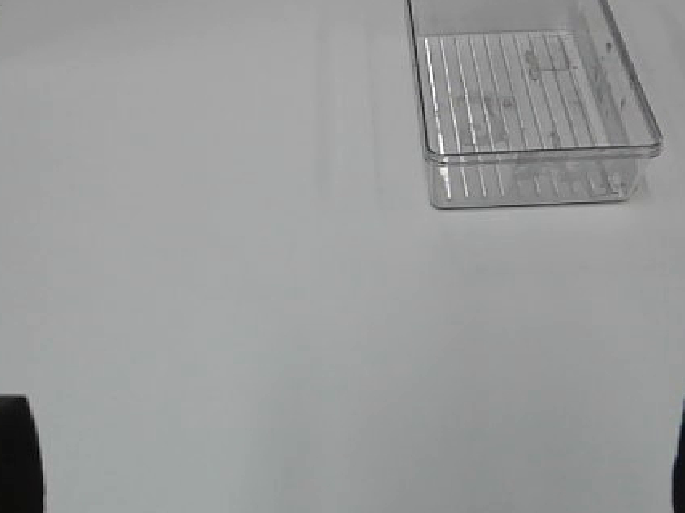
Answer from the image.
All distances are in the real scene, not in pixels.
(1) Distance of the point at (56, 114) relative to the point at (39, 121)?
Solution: About 1.2 centimeters.
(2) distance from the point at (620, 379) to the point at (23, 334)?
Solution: About 31.3 centimeters.
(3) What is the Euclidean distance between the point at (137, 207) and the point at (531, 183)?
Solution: About 23.9 centimeters.
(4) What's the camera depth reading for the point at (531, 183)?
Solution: About 47.0 centimeters.
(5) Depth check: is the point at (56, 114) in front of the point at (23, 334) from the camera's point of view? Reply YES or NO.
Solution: NO.
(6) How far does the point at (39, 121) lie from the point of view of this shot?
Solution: About 53.8 centimeters.
